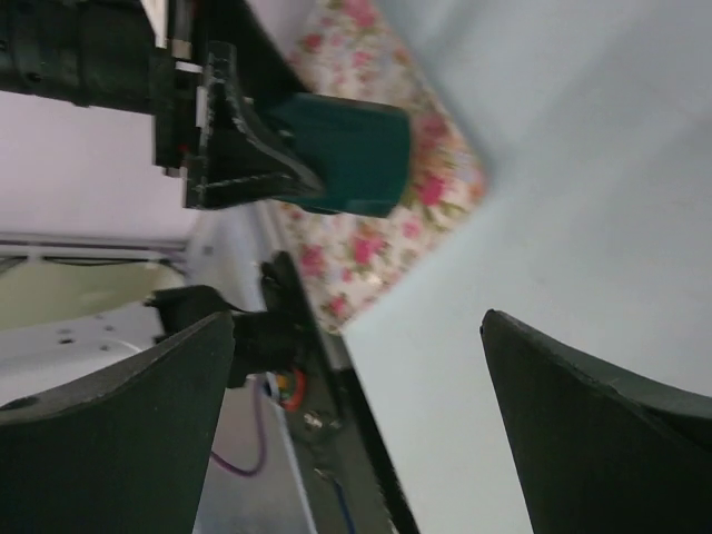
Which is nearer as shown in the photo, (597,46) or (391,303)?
(597,46)

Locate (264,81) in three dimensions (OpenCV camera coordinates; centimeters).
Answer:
(-6.6, -12.8, 29.4)

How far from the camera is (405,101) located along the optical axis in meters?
0.36

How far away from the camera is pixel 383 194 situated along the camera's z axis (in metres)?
0.30

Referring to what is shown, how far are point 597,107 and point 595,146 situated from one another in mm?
22

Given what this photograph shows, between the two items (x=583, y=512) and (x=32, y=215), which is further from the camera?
(x=32, y=215)

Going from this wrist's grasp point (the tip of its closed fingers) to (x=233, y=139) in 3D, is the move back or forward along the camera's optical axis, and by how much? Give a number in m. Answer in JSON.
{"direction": "forward", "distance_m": 0.074}

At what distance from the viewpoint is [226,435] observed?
0.61 m

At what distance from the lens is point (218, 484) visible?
631 millimetres

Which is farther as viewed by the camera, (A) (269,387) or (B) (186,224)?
(B) (186,224)

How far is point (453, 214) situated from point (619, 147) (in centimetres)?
11.5

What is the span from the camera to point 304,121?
0.28 metres

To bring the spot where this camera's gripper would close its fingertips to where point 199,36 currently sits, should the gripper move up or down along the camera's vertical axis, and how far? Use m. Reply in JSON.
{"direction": "up", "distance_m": 0.135}

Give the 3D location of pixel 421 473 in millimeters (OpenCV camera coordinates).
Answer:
(47, 160, 342)

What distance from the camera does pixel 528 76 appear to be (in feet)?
0.92

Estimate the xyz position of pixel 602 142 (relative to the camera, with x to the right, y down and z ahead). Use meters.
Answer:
(0.136, -0.072, 0.244)

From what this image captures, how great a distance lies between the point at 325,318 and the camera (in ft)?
1.38

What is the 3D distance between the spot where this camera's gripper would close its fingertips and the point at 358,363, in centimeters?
26.2

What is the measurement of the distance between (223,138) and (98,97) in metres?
0.06

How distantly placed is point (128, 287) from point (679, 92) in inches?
30.12

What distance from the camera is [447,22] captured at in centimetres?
33.1

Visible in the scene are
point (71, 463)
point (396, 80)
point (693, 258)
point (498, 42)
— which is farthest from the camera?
point (396, 80)

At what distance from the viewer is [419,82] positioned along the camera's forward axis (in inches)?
13.73

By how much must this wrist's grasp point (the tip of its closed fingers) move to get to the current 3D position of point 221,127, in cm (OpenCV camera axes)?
(-6.5, -8.5, 5.8)

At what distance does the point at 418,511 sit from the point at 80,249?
0.62 meters

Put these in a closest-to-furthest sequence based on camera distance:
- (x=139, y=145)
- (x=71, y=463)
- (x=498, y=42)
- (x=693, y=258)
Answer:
(x=71, y=463), (x=693, y=258), (x=498, y=42), (x=139, y=145)

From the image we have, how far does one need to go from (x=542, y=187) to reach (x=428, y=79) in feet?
0.45
